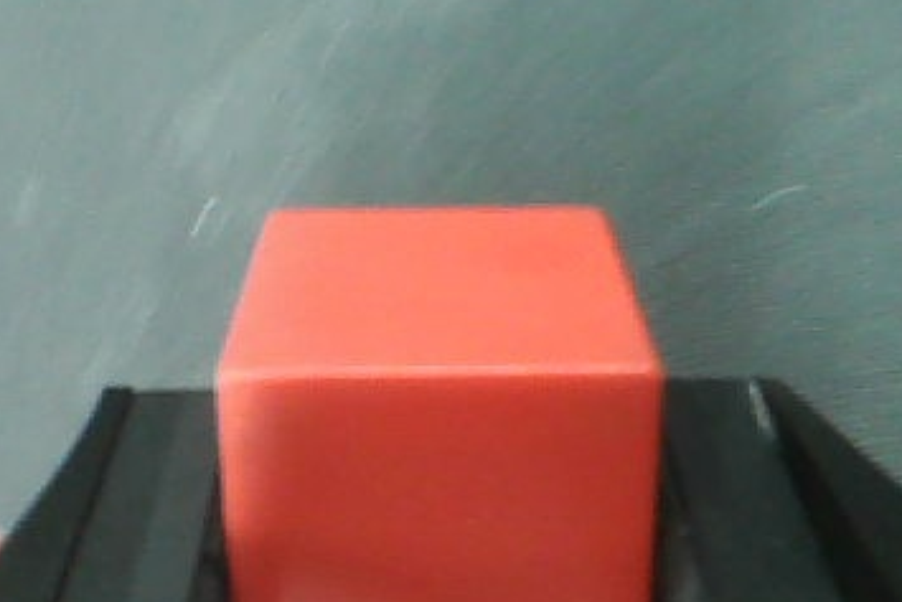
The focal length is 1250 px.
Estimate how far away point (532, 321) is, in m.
0.100
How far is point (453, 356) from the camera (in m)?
0.095
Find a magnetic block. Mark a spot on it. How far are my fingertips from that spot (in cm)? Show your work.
Where the fingertips would meet: at (426, 442), depth ≈ 12.0 cm
Magnetic block: at (440, 384), depth ≈ 9.3 cm
Ahead = object depth − fingertip depth = 9.3 − 12.0 = -2.7 cm
Right of the fingertips ≈ 0.1 cm
Down from the fingertips ≈ -1.1 cm
Distance = √(ahead² + right² + down²) = √((-2.7)² + 0.1² + (-1.1)²) = 2.9 cm
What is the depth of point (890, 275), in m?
0.230
